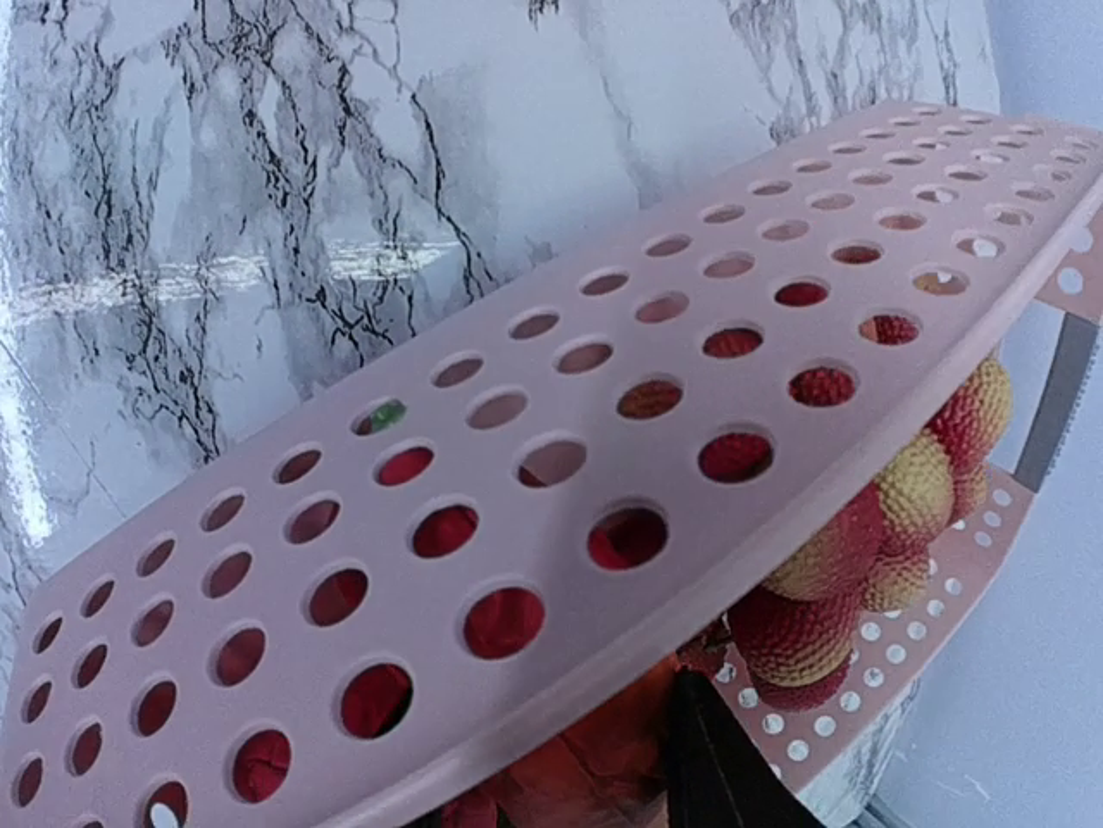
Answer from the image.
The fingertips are 9.5 cm off the work surface.
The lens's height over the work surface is 16.7 cm.
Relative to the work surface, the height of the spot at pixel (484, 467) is 9.5 cm.
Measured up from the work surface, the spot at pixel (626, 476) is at 11.1 cm.
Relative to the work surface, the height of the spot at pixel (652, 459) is 11.1 cm.
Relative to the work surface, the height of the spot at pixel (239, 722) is 10.9 cm.
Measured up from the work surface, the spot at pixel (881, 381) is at 12.5 cm.
